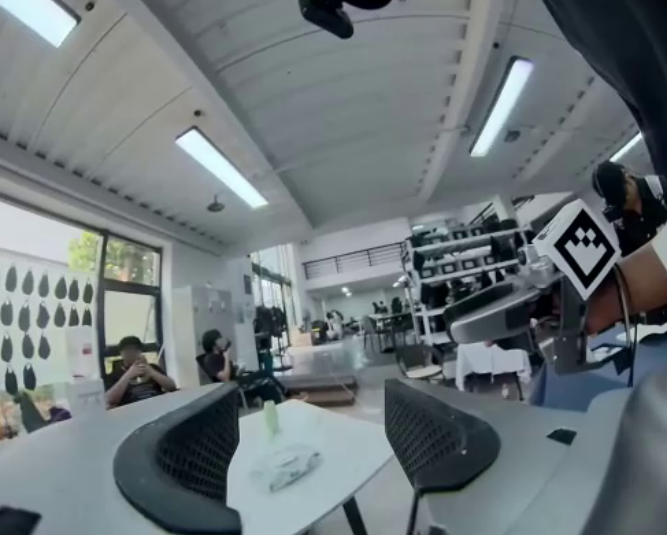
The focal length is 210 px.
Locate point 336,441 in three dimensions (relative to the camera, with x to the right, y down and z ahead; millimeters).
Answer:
(25, 595, 580)

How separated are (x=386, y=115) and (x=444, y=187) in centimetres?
187.7

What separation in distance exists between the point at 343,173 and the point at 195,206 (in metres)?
1.99

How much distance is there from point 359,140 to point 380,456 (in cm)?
259.7

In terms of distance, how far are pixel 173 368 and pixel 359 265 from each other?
11.238 feet

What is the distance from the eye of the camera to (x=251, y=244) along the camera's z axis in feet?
11.35

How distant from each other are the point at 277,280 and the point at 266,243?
0.86 metres

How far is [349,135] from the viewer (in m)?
2.04

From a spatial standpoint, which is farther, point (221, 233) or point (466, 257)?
point (221, 233)

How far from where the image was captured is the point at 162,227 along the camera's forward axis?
7.038 feet

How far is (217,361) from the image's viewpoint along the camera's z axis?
1.95 meters

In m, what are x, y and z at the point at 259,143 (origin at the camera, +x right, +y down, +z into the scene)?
(-0.695, -1.234, 1.796)

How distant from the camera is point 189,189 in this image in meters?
1.97

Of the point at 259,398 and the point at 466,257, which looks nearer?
the point at 259,398

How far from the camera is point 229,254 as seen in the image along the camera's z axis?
11.469 ft

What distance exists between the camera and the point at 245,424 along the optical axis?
0.78m

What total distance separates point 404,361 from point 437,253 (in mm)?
1474

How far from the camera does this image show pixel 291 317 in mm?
3846

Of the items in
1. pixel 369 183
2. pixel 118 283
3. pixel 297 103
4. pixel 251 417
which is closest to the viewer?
pixel 251 417

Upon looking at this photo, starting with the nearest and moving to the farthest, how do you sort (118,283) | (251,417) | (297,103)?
1. (251,417)
2. (297,103)
3. (118,283)

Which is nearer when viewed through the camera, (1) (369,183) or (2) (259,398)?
(2) (259,398)

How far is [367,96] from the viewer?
1620mm

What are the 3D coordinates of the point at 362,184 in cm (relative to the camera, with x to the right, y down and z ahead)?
(44.7, -125.4, 305.0)
